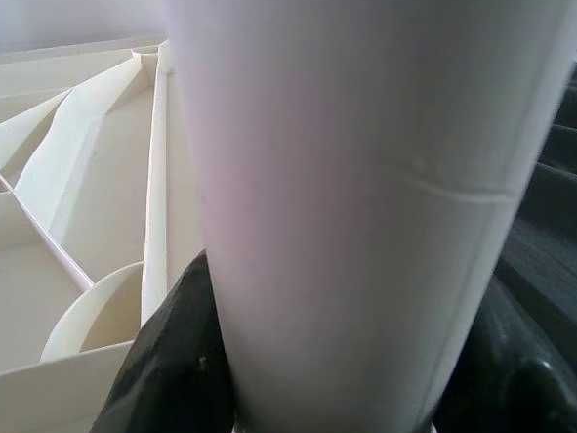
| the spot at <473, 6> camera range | 4 centimetres |
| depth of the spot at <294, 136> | 5 centimetres |
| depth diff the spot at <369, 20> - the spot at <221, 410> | -2 centimetres |
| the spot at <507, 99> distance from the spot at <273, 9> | 3 centimetres |
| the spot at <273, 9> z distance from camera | 4 centimetres |
